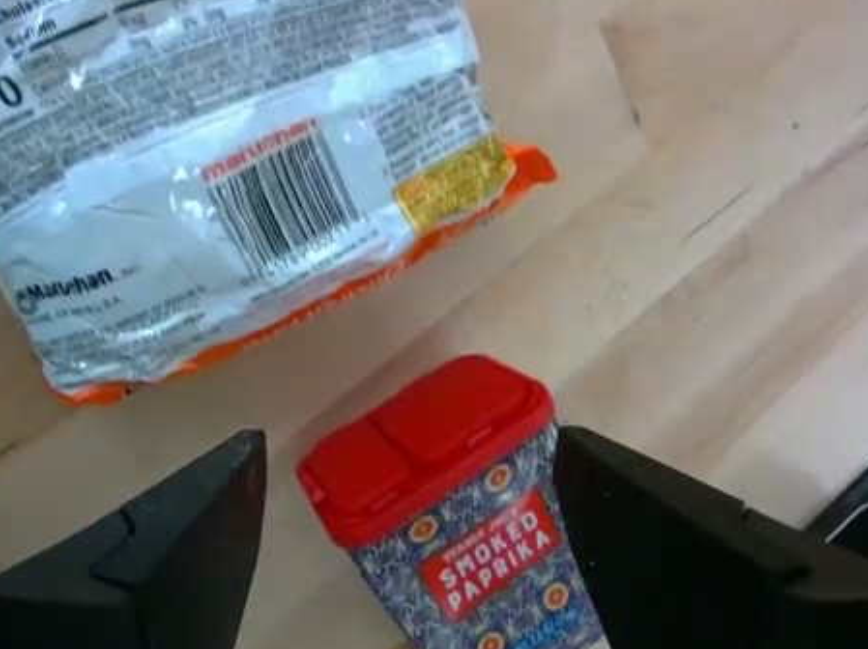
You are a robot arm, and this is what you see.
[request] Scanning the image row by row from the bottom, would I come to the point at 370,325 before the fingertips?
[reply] No.
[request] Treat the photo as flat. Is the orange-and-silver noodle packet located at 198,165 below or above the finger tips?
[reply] In the photo, the orange-and-silver noodle packet located at 198,165 is above the finger tips.
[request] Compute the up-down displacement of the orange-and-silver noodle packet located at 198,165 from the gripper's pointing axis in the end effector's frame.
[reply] Shift 0.046 meters up to line up.
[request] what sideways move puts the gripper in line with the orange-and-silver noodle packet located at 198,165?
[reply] Probably 0.041 meters left.
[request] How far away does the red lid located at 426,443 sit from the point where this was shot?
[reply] 0.156 meters from the camera.
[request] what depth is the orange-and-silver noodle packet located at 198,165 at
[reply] Maybe 0.123 meters.
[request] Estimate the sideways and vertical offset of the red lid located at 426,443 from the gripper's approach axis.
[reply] Go 0.007 meters right and 0.021 meters down.
